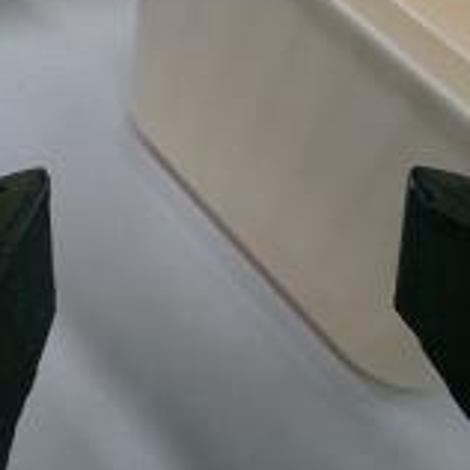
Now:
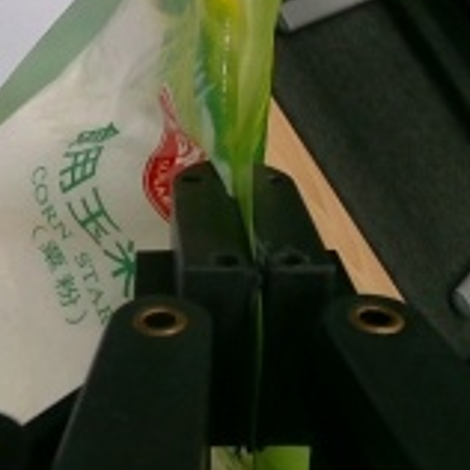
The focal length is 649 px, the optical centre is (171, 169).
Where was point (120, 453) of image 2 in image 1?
on the gripper
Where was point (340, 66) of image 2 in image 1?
out of view
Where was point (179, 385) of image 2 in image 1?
on the gripper
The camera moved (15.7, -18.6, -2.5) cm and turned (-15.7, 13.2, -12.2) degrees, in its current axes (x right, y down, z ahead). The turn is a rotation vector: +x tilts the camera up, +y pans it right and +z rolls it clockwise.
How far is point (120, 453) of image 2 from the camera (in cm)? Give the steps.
In image 1: it moves with the camera, so can't triangulate
Estimated depth ≈ 5.2 cm
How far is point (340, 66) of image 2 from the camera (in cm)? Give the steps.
In image 1: out of view, so can't triangulate
Estimated depth ≈ 155.6 cm
